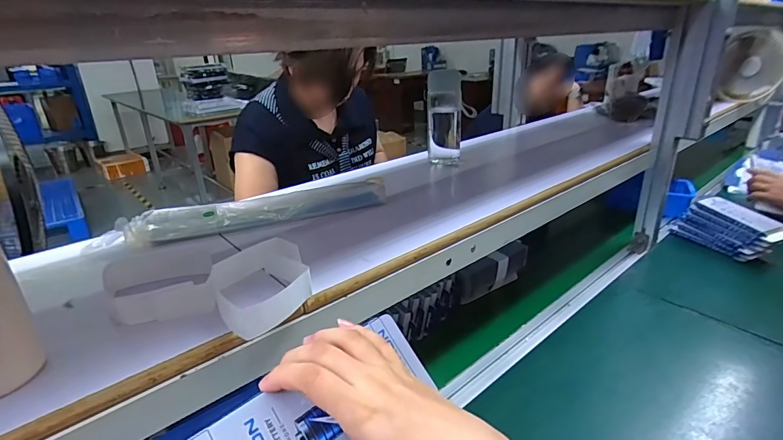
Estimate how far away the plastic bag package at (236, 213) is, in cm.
57.4
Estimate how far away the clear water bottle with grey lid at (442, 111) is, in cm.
76.6
